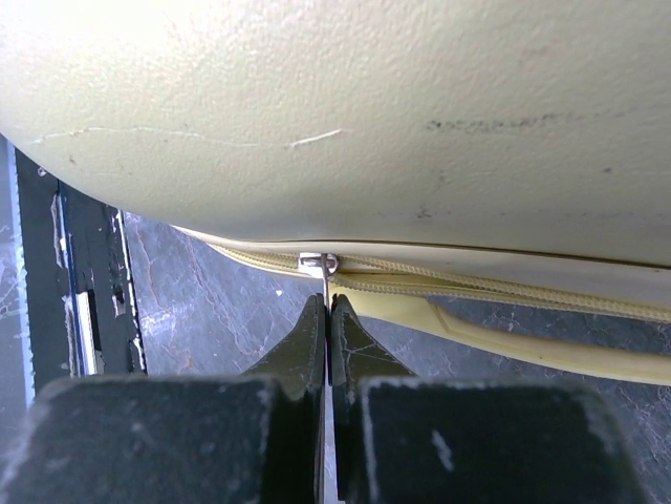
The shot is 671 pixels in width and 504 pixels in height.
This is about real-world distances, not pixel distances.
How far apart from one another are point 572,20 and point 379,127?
0.037m

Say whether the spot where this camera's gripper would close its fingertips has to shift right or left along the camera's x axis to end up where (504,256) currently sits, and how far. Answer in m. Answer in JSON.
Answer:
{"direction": "right", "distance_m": 0.052}

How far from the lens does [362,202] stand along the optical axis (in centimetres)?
10.6

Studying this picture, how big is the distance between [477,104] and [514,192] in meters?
0.028

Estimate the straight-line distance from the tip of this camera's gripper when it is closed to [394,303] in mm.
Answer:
40

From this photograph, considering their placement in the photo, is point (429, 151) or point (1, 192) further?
point (1, 192)

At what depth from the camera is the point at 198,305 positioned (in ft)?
1.005

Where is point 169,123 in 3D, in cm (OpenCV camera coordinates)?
(-3.8, -3.0, 9.3)

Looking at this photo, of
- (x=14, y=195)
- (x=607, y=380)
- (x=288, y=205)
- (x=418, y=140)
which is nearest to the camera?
(x=418, y=140)

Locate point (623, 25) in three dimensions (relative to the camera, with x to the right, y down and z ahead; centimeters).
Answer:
(4.4, -3.5, 6.2)

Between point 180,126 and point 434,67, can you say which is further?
point 180,126

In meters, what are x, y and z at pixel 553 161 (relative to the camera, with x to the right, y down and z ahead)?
(0.046, -0.020, 0.086)

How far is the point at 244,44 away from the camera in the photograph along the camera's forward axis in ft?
0.248

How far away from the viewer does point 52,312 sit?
35.1cm

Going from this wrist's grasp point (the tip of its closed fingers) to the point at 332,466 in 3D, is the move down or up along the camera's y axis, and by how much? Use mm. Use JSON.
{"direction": "down", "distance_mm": 28}

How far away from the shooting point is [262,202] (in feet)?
0.366

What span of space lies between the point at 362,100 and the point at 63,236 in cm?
37.5

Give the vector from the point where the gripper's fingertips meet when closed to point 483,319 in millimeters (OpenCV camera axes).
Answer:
(88, 22, 87)

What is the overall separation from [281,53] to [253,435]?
2.66 inches

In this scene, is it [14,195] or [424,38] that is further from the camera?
[14,195]

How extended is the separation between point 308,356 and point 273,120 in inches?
2.02

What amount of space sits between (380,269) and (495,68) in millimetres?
87

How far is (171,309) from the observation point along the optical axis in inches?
12.37

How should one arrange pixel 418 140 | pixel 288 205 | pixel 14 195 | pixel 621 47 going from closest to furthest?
pixel 621 47, pixel 418 140, pixel 288 205, pixel 14 195

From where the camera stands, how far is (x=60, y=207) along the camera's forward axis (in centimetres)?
36.7

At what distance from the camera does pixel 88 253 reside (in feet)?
1.150

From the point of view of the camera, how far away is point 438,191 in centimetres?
9.9
